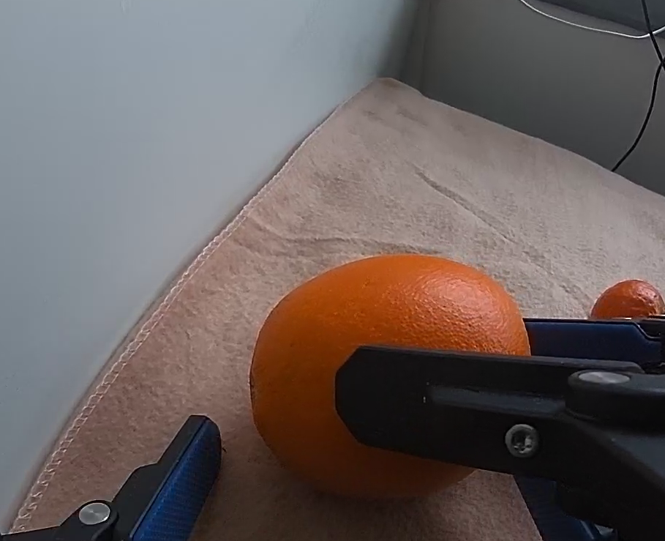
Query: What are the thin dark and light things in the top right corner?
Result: They look like thin cables or cords, one white and the others black.
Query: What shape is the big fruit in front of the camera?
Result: It is rounded and slightly oval.
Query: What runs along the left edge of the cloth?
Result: A line of light-coloured stitching runs along its edge.
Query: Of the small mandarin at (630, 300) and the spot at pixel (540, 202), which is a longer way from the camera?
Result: the spot at pixel (540, 202)
